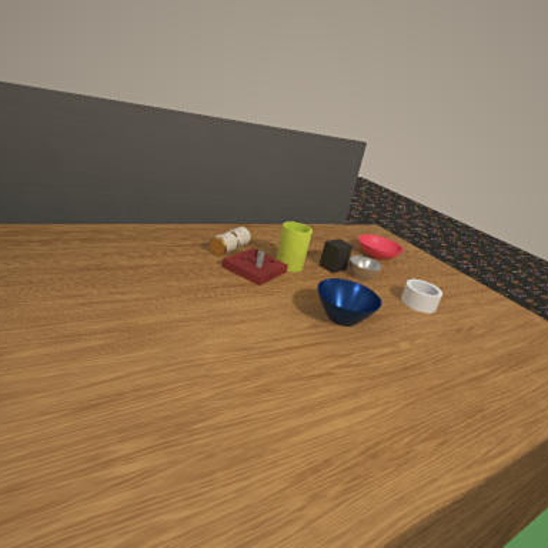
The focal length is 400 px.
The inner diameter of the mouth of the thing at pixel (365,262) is 87 mm.
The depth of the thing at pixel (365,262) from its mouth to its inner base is 40 mm.
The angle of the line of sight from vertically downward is 65 degrees.
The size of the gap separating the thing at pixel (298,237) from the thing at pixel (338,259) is 55 mm.
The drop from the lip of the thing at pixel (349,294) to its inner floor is 60 mm.
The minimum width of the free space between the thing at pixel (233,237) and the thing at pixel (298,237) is 103 mm.
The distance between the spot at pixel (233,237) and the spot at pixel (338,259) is 298 mm.
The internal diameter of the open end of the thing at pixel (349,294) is 145 mm.
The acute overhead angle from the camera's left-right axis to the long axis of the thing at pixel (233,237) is 63 degrees.
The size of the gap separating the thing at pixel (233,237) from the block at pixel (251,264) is 28 mm.
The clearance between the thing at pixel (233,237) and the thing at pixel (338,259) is 213 mm.
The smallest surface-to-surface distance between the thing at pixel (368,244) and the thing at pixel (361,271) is 102 mm.
